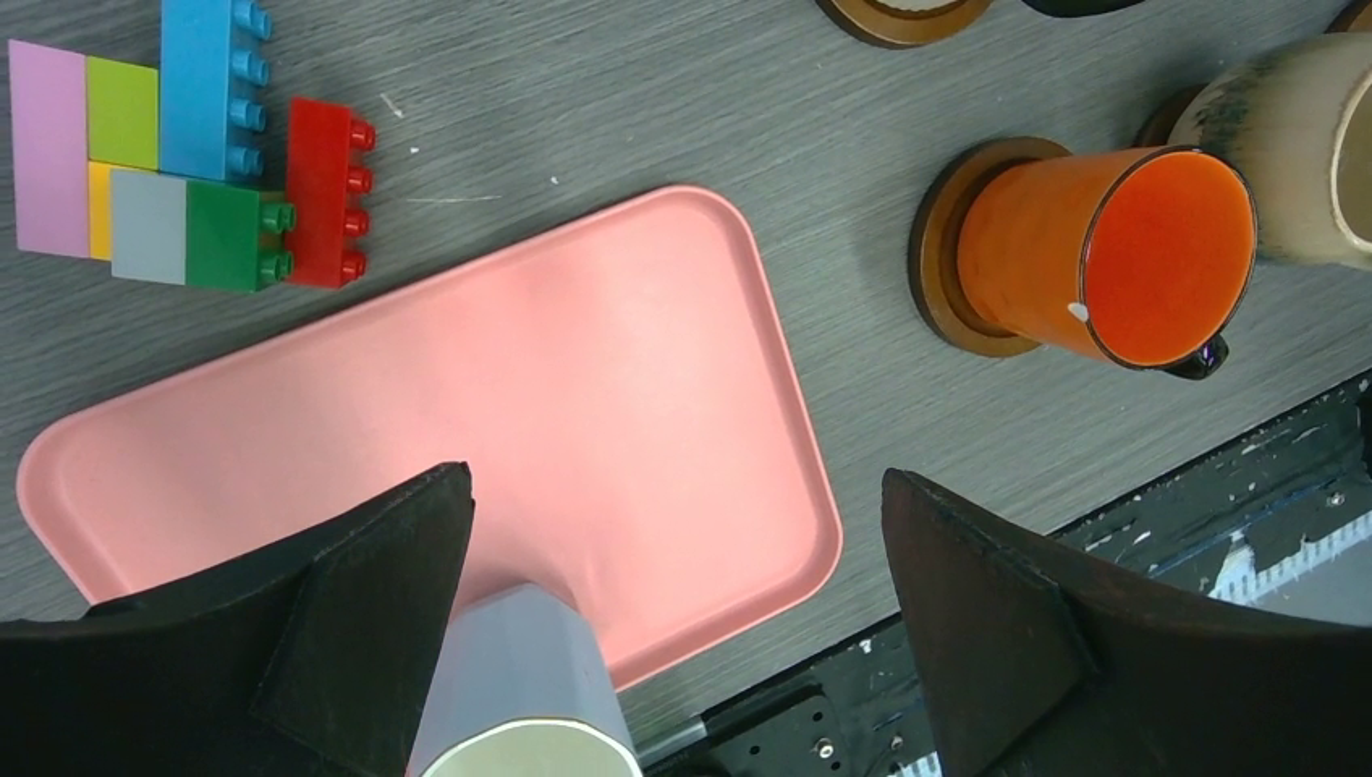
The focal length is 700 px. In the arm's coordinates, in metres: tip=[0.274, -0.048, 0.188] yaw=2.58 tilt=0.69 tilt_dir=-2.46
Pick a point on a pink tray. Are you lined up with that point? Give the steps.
Pink tray: at (486, 371)
Spot straight below the gripper: (579, 349)
Offset right in the image ~ -0.040 m
Offset up in the image ~ -0.009 m
Image right, in the arm's axes = (cos(yaw), sin(yaw)) = (cos(2.58), sin(2.58)) = (-0.846, 0.533)
Image up, in the arm's axes = (-sin(yaw), cos(yaw)) = (-0.533, -0.846)
Move = offset right * image right + offset up * image up = -0.040 * (-0.846, 0.533) + (-0.009) * (-0.533, -0.846) = (0.039, -0.014) m
Goal = tip + move = (0.274, -0.048) + (0.039, -0.014) = (0.313, -0.062) m
Length of the move = sqrt(0.039**2 + (-0.014)**2) = 0.041 m
Lined up (within 0.02 m)? 0.041 >= 0.02, so no
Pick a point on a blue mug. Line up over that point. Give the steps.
Blue mug: at (518, 706)
Spot straight below the gripper: (579, 349)
Offset right in the image ~ -0.036 m
Offset up in the image ~ -0.103 m
Image right, in the arm's axes = (cos(yaw), sin(yaw)) = (cos(2.58), sin(2.58)) = (-0.846, 0.533)
Image up, in the arm's axes = (-sin(yaw), cos(yaw)) = (-0.533, -0.846)
Move = offset right * image right + offset up * image up = -0.036 * (-0.846, 0.533) + (-0.103) * (-0.533, -0.846) = (0.085, 0.068) m
Goal = tip + move = (0.274, -0.048) + (0.085, 0.068) = (0.359, 0.020) m
Length of the move = sqrt(0.085**2 + 0.068**2) = 0.109 m
Lined up before moving (within 0.02 m)? 0.109 >= 0.02, so no
